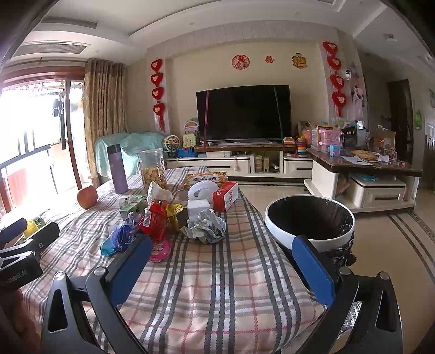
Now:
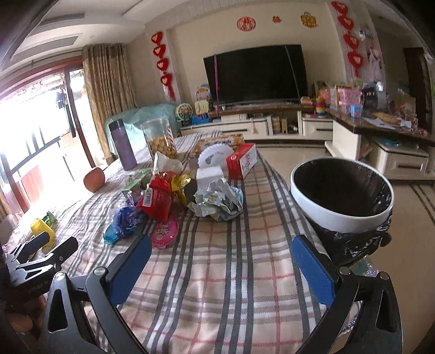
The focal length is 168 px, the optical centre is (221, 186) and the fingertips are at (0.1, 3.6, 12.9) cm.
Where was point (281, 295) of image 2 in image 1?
[256, 296]
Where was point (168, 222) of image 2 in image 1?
[162, 242]
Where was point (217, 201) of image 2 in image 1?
[206, 226]
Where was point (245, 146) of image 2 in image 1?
[228, 183]
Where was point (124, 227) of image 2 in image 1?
[123, 242]
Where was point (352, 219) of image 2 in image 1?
[315, 242]
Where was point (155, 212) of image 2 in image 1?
[152, 232]
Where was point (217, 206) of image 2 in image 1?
[206, 230]
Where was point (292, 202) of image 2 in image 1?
[265, 230]
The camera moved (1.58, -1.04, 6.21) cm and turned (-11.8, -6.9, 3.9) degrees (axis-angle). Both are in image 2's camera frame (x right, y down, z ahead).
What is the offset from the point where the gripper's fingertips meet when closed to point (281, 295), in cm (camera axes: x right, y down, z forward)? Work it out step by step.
Same point in image 1: (256, 296)
Lens distortion: significant, but it mostly cancels in the depth
With the camera's turn undone = (256, 296) rotated by (11.8, 6.9, -3.9) degrees = (279, 252)
Disparity in y = 252 - 295 = -43 px
Pixels from centre = 252 - 186 = 66 px
Depth = (focal length * move down - pixels from centre * move ahead) / disparity = (168 * (-1.04) - 66 * 6.21) / (-43) = (-174.72 - 409.86) / (-43) = -584.58 / (-43) = 13.6 cm
Right of the camera ~ 6.1 cm
Down from the camera ~ 11.0 cm
From the fingertips = (right, down, depth) - fingertips = (6.1, 11.0, 13.6) - (0.1, 3.6, 12.9) = (6.0, 7.4, 0.7) cm
Between the fingers? no
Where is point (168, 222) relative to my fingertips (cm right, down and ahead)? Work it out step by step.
Same point in image 1: (162, 242)
Lens distortion: too large to triangulate
Estimated depth ~ 25.7 cm
Right of the camera ~ -8.5 cm
Down from the camera ~ 5.8 cm
From the fingertips = (right, down, depth) - fingertips = (-8.5, 5.8, 25.7) - (0.1, 3.6, 12.9) = (-8.6, 2.2, 12.8) cm
Between the fingers? no
